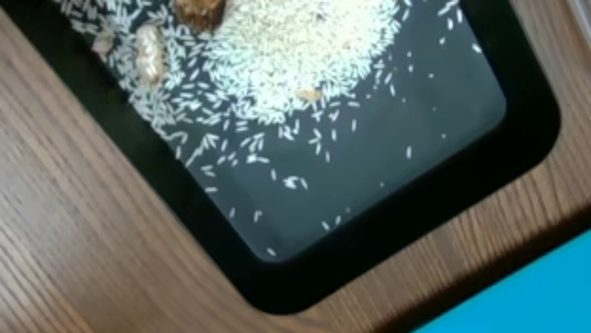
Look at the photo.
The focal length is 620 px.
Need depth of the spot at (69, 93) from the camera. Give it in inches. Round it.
It's about 12 in away.
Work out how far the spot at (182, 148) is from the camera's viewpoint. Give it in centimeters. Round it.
32 cm, roughly.
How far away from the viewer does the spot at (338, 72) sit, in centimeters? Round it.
32 cm, roughly.
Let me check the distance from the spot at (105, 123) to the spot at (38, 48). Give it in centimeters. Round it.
Approximately 5 cm.
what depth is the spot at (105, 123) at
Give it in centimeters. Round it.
It's 31 cm away.
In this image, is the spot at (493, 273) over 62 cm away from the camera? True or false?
false
